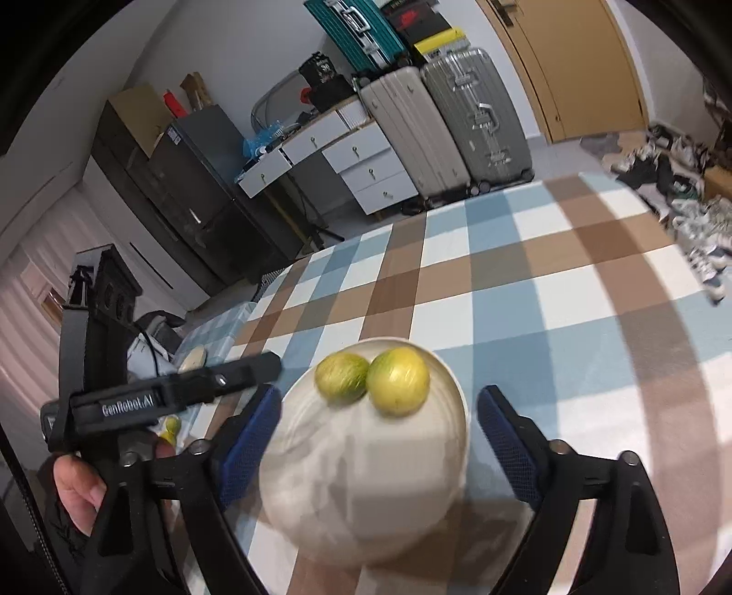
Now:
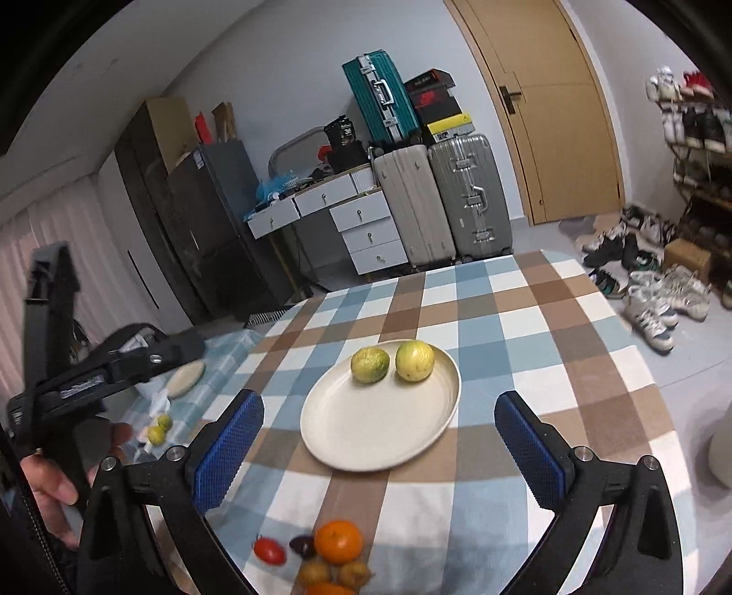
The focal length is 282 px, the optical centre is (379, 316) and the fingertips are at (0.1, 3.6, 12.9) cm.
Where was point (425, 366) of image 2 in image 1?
[411, 395]
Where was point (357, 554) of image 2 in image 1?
out of view
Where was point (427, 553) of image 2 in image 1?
out of view
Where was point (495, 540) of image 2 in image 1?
out of view
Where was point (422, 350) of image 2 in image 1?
[406, 370]
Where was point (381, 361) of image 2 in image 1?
[356, 376]
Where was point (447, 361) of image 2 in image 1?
[447, 378]
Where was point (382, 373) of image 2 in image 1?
[359, 392]
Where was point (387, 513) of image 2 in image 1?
out of view
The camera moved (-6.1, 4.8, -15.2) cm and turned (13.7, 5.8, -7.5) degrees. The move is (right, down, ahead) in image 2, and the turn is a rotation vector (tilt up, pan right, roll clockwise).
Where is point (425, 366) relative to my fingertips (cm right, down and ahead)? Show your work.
Match in image 1: (411, 395)
Lens distortion: small
Corrected for the turn = (411, 395) rotated by (-13.7, -5.8, 7.5) degrees = (368, 476)
Disparity in y = 476 − 366 = 110 px
Pixels from centre = 476 − 316 = 160 px
Depth = (focal length × move down − pixels from centre × move ahead) / disparity = (282 × 4.8 − 160 × (-15.2)) / 110 = (1353.6 − (-2432)) / 110 = 3785.6 / 110 = 34.4 cm
Right of the camera ≈ 5.8 cm
Down from the camera ≈ 6.3 cm
From the fingertips = (right, down, depth) − fingertips = (5.8, 6.3, 34.4) − (0.1, 3.6, 12.9) = (5.7, 2.7, 21.5) cm
Would closing now pinch that exact spot? no
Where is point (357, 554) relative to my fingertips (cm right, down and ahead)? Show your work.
Match in image 1: out of view, so can't triangulate
Depth ≈ 17.9 cm
Right of the camera ≈ -1.9 cm
Down from the camera ≈ 20.8 cm
From the fingertips = (right, down, depth) − fingertips = (-1.9, 20.8, 17.9) − (0.1, 3.6, 12.9) = (-2.0, 17.2, 5.0) cm
Would closing now pinch that exact spot? no
